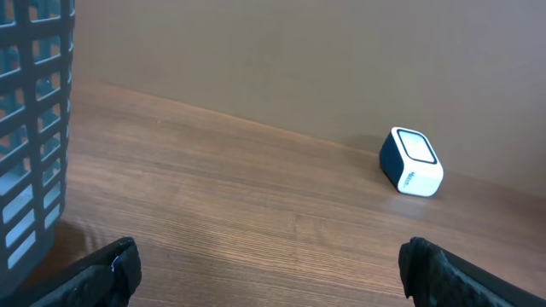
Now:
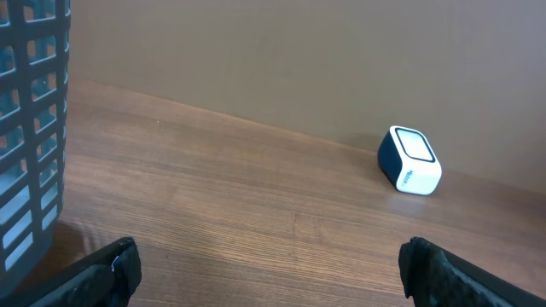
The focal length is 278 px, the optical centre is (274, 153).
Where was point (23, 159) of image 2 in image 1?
[26, 159]
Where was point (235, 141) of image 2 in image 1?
[237, 142]
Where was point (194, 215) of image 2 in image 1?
[196, 215]
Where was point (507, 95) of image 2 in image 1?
[509, 97]
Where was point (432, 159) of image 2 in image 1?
[433, 161]
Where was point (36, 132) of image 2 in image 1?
[39, 131]
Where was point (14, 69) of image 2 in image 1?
[19, 68]
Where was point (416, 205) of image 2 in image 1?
[418, 206]
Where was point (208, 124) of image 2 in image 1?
[210, 125]
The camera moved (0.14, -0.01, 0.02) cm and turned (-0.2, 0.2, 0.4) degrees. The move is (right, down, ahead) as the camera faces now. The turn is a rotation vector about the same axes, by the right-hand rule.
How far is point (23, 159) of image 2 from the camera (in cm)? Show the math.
In image 1: (26, 159)
Lens distortion: small
Without the rotation = (26, 159) rotated by (0.2, -0.2, -0.4) degrees = (24, 160)
Parallax in x = 24 - 23 = 1 px, too small to triangulate
Depth: about 17.6 cm
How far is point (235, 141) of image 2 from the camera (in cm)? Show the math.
In image 1: (237, 142)
Lens distortion: small
Without the rotation = (237, 142) rotated by (0.2, -0.2, -0.4) degrees = (236, 141)
Parallax in x = 236 - 235 = 1 px, too small to triangulate
Depth: about 51.7 cm
